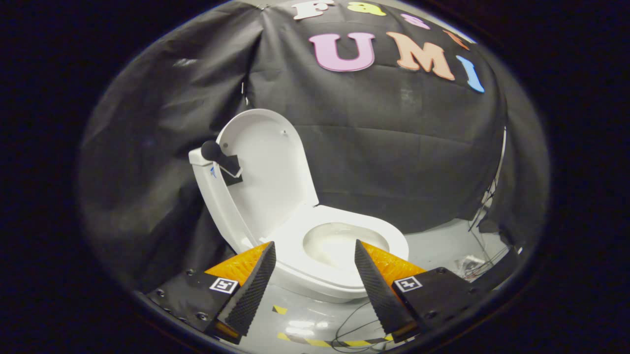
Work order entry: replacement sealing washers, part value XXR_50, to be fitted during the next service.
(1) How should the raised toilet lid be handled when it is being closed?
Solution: It should be held by its edge and lowered slowly so that it does not slam.
(2) delta depth point 387,245 vs the white toilet at 315,275?
Solution: 0.079 m
(3) Is the distance from the camera to point 292,228 greater than the distance to point 251,127? Write 1 for yes and 0 for no.
Solution: 1
(4) So how far away from us is the tank at 216,201 in this picture?
Solution: 0.359 m
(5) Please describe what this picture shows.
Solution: A two-fingered gripper is pointed at a white bathroom fixture with its cover up, set before a dark curtain bearing colourful letters.
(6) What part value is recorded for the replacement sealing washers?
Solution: The recorded part value is XXR_50.
(7) Tell me the distance between the camera and the point at 334,243.
Solution: 0.533 m
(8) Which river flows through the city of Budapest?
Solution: The Danube flows through Budapest.
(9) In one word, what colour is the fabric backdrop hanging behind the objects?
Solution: Black
